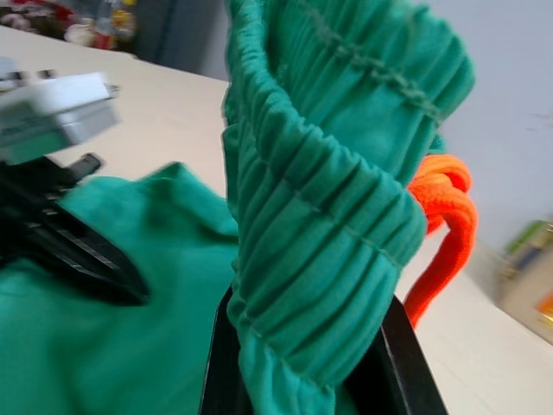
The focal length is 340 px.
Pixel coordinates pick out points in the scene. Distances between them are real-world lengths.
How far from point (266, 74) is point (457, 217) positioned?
0.166ft

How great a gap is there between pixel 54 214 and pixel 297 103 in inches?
7.56

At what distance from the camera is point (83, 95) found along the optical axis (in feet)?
0.46

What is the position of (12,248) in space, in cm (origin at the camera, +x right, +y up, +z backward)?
(-14.4, -2.4, -18.2)

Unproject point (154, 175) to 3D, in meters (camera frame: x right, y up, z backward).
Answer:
(-0.097, 0.022, -0.264)

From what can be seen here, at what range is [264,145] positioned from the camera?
0.183 feet

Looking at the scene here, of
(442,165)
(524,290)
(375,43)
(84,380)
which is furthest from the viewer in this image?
(524,290)

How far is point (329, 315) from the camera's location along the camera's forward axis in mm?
54

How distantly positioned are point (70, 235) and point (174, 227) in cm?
7.1

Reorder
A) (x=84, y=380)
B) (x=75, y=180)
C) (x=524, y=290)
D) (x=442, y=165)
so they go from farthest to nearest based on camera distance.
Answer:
(x=524, y=290), (x=75, y=180), (x=84, y=380), (x=442, y=165)

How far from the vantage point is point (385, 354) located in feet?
0.20

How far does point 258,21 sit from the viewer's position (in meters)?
0.07

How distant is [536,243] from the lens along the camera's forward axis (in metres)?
0.46

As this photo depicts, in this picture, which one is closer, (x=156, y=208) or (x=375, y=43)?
(x=375, y=43)

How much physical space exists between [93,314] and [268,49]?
0.16m

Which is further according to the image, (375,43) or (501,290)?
(501,290)

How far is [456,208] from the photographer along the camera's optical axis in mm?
72

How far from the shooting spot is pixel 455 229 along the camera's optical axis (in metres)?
0.08

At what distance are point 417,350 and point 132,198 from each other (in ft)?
0.78

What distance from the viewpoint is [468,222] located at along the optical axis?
0.250ft

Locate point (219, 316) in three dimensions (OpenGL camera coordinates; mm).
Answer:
(-11, -22, -66)

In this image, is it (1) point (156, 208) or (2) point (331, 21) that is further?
(1) point (156, 208)

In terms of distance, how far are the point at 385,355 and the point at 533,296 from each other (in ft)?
1.50
